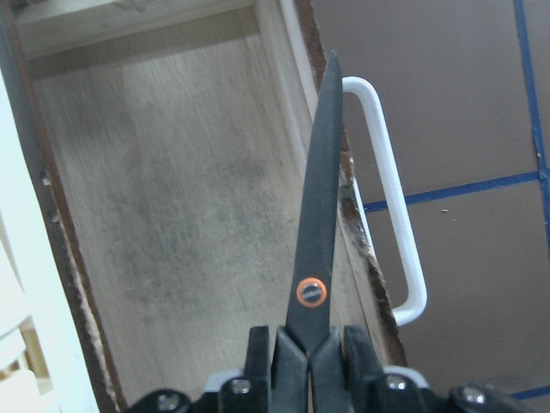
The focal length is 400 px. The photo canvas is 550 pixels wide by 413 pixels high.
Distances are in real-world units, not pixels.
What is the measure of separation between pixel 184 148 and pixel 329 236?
16.8 centimetres

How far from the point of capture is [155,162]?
27.4 centimetres

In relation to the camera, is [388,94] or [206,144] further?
[388,94]

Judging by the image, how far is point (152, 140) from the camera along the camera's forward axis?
27.3 cm

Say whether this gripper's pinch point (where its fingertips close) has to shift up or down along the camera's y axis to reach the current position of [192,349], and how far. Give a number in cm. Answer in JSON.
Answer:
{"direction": "down", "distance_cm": 4.4}

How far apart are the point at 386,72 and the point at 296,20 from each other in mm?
214

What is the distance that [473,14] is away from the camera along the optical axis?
1.335 feet

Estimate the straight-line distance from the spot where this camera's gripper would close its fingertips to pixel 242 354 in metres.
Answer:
0.145

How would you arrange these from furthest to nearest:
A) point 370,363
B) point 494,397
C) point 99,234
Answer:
point 99,234
point 370,363
point 494,397

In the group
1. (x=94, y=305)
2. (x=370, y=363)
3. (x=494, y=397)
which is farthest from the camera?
(x=94, y=305)

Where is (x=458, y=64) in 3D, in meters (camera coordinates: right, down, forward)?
(0.188, -0.148, 0.411)

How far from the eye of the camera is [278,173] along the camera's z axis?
28.5cm

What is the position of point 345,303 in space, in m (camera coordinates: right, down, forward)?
(0.047, 0.065, 0.272)

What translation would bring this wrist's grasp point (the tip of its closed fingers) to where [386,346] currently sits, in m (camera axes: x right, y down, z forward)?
(0.054, 0.026, 0.080)

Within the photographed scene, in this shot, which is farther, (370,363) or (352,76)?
(352,76)

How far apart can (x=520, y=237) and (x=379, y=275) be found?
0.938 feet

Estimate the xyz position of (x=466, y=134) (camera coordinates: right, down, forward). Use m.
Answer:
(0.199, -0.077, 0.418)

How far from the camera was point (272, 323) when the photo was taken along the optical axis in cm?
29.2

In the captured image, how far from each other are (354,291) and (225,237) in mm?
96

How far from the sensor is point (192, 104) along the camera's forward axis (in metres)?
0.274

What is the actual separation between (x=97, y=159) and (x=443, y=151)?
332mm

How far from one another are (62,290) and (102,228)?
0.090 m

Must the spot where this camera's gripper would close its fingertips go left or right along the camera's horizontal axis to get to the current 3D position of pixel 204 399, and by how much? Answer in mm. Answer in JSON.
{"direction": "left", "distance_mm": 33}

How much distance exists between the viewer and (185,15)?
0.260 m

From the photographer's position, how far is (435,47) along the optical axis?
40.8 cm

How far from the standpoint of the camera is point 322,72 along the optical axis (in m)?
0.218

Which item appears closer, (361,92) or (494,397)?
(494,397)
